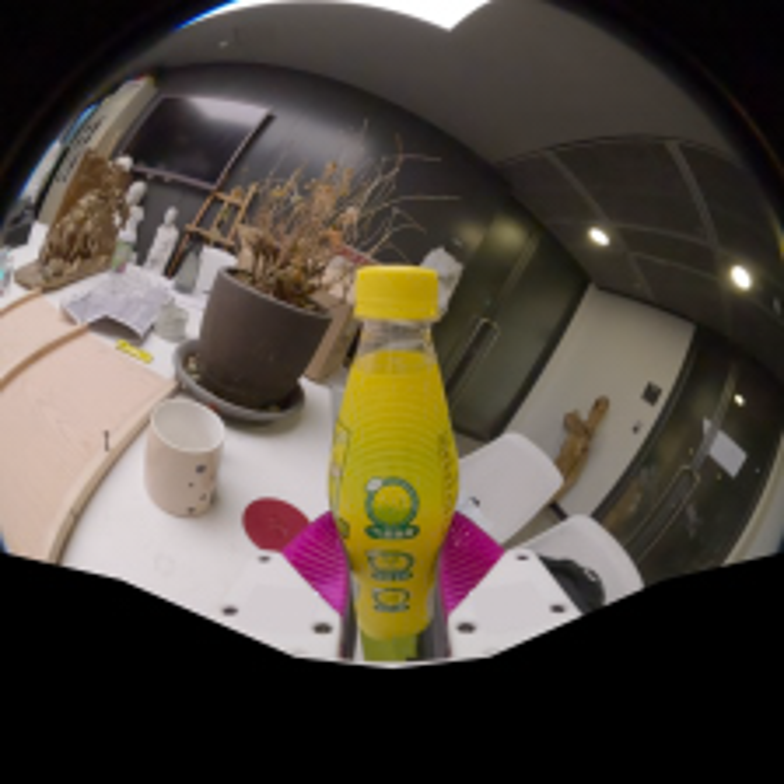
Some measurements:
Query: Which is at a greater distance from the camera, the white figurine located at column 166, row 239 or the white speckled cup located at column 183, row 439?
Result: The white figurine
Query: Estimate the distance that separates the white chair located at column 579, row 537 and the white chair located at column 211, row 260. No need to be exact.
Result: Roughly 220 centimetres
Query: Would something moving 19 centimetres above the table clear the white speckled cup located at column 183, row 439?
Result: Yep
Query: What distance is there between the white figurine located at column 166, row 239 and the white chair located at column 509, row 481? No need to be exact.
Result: Roughly 274 centimetres
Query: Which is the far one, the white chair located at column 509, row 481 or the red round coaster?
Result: The white chair
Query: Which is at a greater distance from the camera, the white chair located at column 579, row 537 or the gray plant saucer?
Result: The white chair
